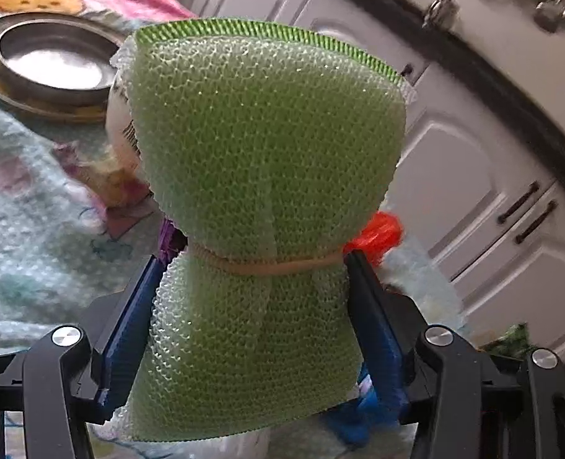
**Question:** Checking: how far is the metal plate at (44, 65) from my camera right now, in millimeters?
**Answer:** Approx. 283 millimeters.

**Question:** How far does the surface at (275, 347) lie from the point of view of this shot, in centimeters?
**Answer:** Approx. 10.0 centimeters.

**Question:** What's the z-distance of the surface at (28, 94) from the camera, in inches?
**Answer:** Approx. 9.3 inches.

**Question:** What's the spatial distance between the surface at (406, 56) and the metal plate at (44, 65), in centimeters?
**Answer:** Approx. 78.0 centimeters.

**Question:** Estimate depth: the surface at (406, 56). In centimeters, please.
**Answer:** Approx. 80.3 centimeters.

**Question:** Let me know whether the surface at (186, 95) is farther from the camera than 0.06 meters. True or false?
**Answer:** True.

